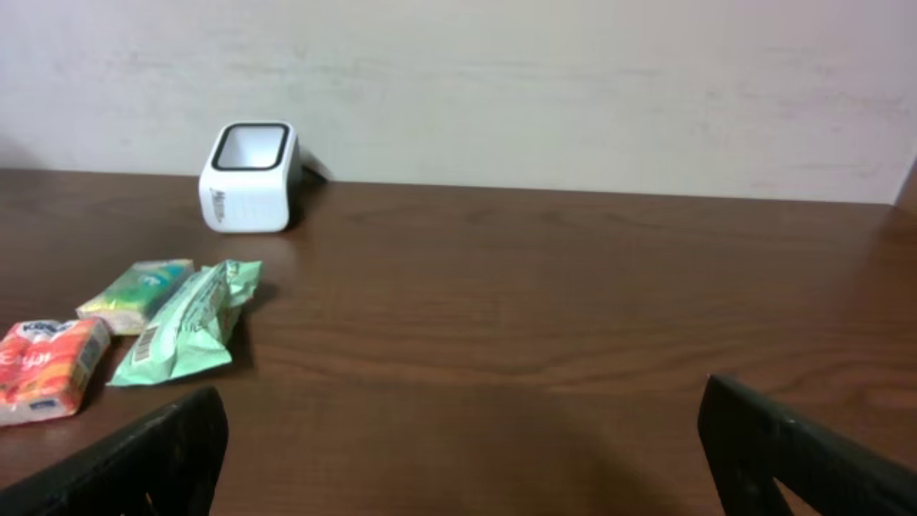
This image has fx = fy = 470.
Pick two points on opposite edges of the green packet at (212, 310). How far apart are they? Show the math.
True size ≈ 10.4 cm
Edge pixels: (160, 381), (249, 262)
Apparent size = √((249 − 160)² + (381 − 262)²) = 149 px
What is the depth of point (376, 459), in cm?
26.8
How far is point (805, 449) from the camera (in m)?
0.069
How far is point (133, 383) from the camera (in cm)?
30.0
